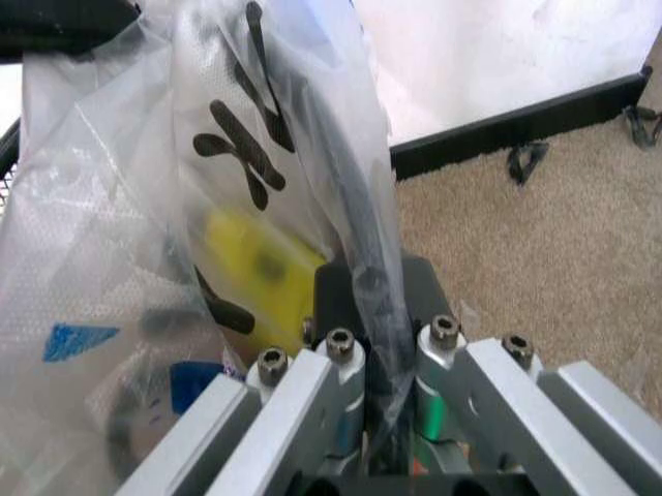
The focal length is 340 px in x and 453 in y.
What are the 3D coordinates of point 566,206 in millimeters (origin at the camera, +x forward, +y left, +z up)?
(457, -330, 46)

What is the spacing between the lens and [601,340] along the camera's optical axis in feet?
1.210

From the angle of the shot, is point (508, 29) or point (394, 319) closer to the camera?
point (394, 319)

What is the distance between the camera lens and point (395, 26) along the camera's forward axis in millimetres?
387

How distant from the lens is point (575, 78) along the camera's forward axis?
1.536ft

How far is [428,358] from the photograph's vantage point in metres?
0.089

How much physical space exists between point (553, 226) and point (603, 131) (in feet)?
0.562

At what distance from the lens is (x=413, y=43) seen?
40.3 cm

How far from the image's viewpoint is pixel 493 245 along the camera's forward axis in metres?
0.450

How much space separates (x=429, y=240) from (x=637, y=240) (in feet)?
0.832

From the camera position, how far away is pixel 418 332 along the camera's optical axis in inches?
3.87

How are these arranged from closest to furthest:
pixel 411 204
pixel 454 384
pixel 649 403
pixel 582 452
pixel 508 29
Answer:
pixel 582 452, pixel 454 384, pixel 649 403, pixel 508 29, pixel 411 204

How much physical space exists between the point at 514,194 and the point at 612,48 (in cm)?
19.2

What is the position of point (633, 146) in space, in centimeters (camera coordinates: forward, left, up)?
(48.4, -44.8, 11.4)

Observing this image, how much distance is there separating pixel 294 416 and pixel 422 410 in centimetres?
4.5

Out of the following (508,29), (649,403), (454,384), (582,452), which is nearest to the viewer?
(582,452)

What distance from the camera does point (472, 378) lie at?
3.07 inches

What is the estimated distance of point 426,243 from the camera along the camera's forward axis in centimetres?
46.8

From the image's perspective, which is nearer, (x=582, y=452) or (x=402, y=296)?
(x=582, y=452)

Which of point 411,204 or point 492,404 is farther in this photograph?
point 411,204

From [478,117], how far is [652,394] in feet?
1.029

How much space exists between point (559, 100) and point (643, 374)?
29.5 cm

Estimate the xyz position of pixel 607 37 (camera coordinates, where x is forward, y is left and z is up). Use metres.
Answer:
(0.441, -0.373, 0.212)
